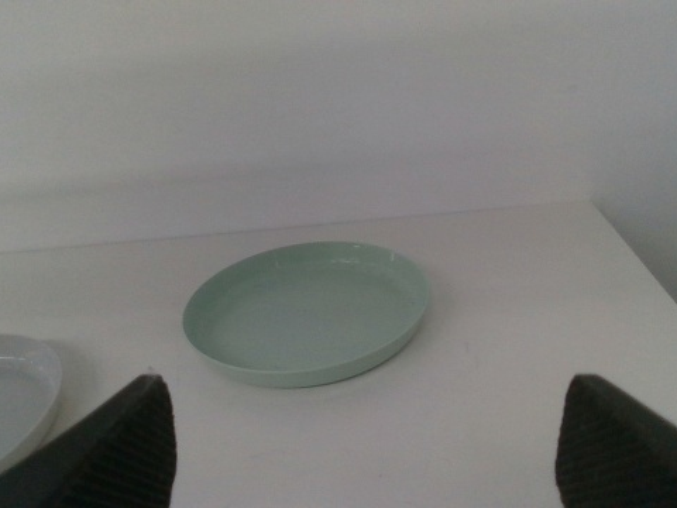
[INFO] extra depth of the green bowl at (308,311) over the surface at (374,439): 0.127 metres.
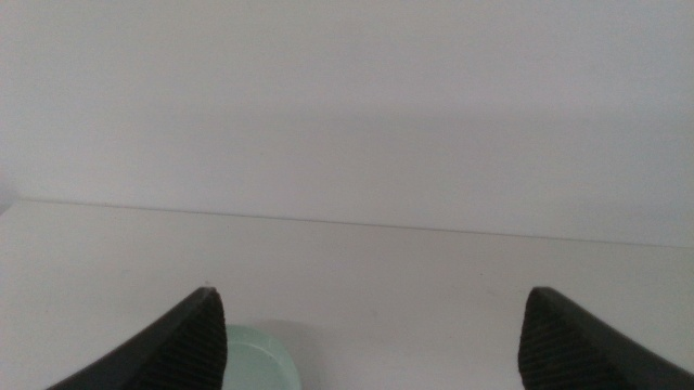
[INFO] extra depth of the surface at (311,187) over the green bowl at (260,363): 0.126 metres.
